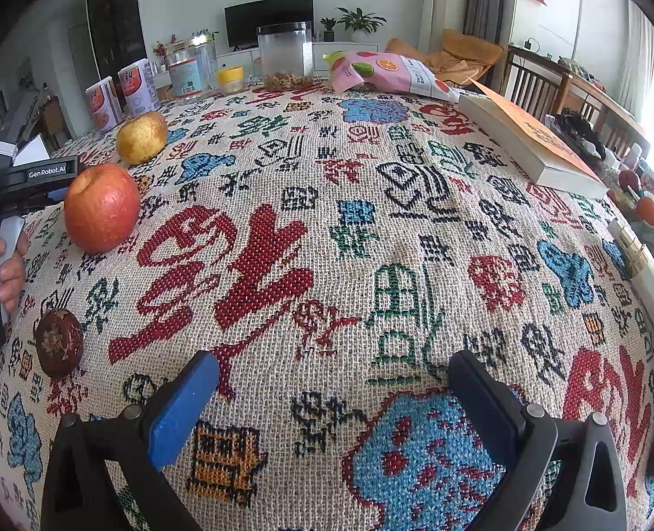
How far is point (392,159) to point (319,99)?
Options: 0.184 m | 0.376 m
0.184 m

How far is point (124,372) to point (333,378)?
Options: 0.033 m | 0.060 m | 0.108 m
0.108 m

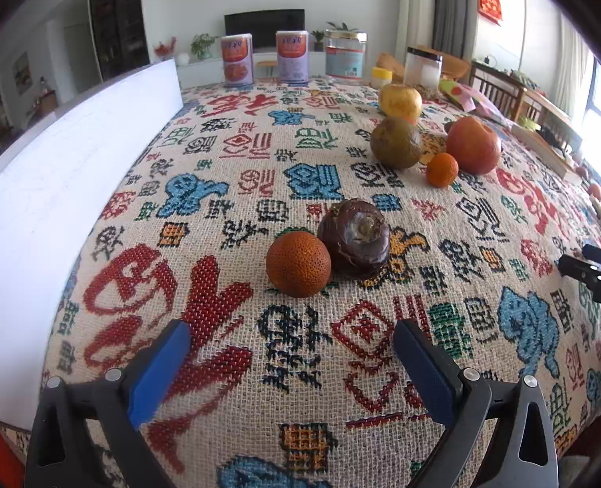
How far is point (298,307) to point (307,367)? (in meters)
0.031 m

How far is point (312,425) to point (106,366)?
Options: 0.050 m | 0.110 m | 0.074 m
0.110 m

